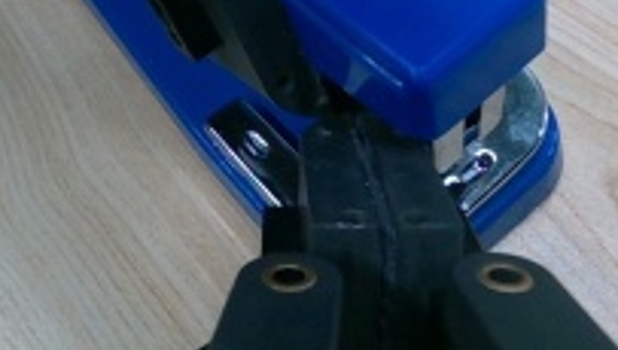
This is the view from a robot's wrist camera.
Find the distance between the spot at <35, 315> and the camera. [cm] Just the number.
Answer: 12.9
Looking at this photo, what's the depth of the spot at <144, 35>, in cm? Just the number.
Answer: 14.4
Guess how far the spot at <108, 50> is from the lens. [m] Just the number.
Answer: 0.158
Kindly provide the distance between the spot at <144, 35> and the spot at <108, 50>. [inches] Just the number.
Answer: 0.7
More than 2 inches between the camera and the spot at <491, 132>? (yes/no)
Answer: yes
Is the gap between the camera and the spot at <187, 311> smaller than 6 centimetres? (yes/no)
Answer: no
